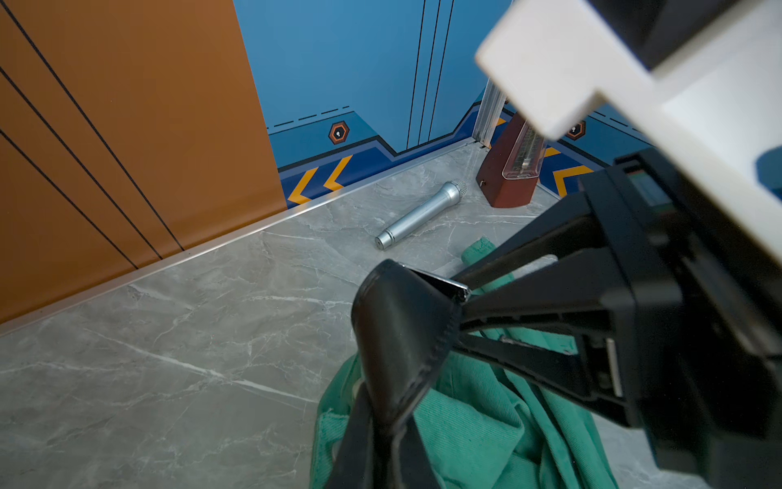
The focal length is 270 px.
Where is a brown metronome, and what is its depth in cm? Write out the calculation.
Location: (509, 172)
Edge pixels: (488, 151), (538, 176)
Span in the image = sqrt((538 - 488)**2 + (176 - 151)**2) = 56 px
True span ~ 11.1 cm
Distance from the camera = focal length * true span / span in the image = 270 * 11.1 / 56 = 53.5 cm
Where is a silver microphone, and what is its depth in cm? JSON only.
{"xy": [452, 190], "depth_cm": 56.4}
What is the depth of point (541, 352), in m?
0.124
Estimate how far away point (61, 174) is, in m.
0.347
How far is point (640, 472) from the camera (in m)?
0.324
